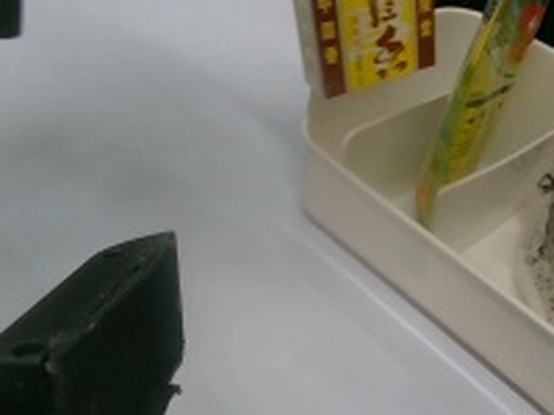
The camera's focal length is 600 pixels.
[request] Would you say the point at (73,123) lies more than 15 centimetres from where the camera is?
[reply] yep
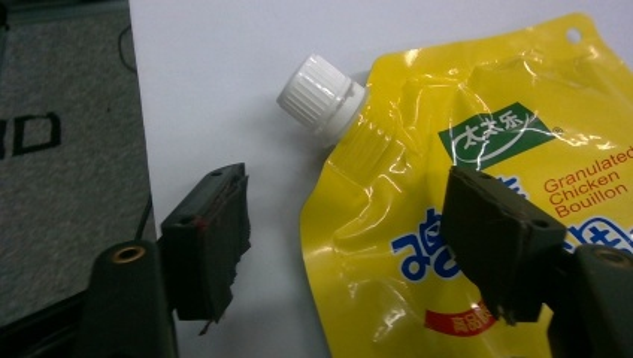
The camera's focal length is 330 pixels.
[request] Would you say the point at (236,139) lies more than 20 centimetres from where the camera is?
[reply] nope
